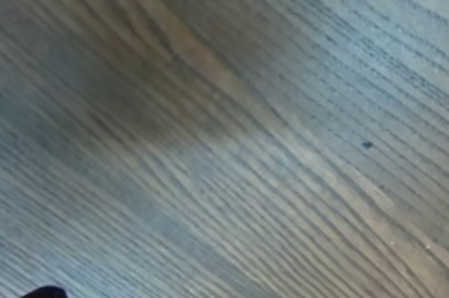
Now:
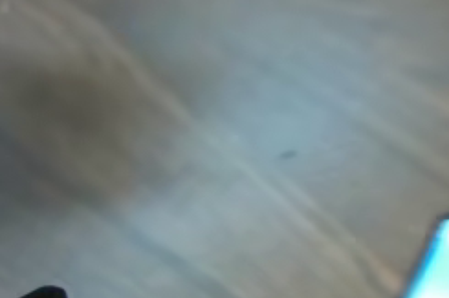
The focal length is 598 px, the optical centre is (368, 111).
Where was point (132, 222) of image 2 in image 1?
[168, 216]
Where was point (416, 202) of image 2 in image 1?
out of view
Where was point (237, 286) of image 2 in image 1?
[293, 295]
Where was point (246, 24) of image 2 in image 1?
out of view
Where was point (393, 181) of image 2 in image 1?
out of view
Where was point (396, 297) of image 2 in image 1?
out of view
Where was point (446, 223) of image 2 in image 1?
out of view
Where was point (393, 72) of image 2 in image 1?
out of view
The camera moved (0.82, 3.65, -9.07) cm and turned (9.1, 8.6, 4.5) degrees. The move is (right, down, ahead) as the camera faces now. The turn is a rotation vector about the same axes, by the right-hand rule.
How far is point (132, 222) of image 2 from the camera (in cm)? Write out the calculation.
In image 1: (168, 216)
Lens distortion: small
Without the rotation = (168, 216) rotated by (-9.1, -8.6, -4.5) degrees = (64, 350)
Shift in y = 350 − 222 = 128 px
Pixels from centre = 350 − 111 = 239 px
Depth = (focal length × move down − pixels from centre × move ahead) ÷ shift = (598 × 3.65 − 239 × (-9.07)) ÷ 128 = (2182.7 − (-2167.73)) ÷ 128 = 4350.43 ÷ 128 = 34.0 cm
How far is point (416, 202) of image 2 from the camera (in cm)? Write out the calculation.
In image 1: out of view, so can't triangulate
Depth ≈ 41.2 cm
